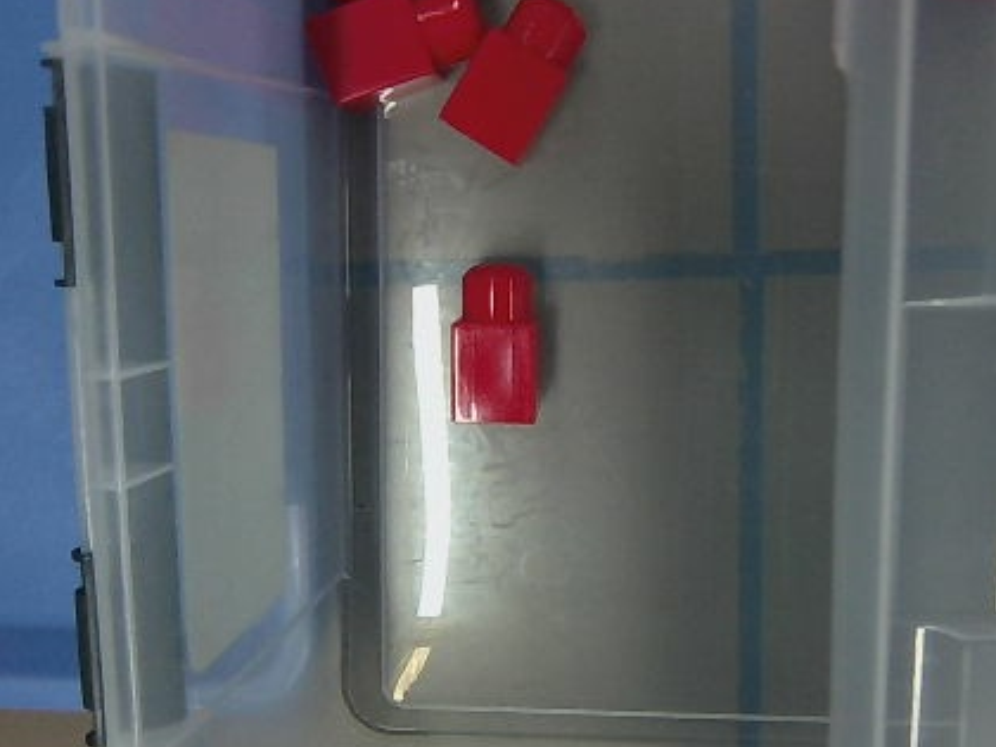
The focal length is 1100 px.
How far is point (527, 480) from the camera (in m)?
0.444
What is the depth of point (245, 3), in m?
0.331
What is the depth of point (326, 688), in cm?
44.2
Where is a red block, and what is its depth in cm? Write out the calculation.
Location: (494, 330)
Edges: (494, 264), (494, 423)
Apparent size = 423 - 264 = 159 px
True size: about 5.8 cm
Distance = focal length * true size / apparent size = 1100 * 5.8 / 159 = 40.1 cm
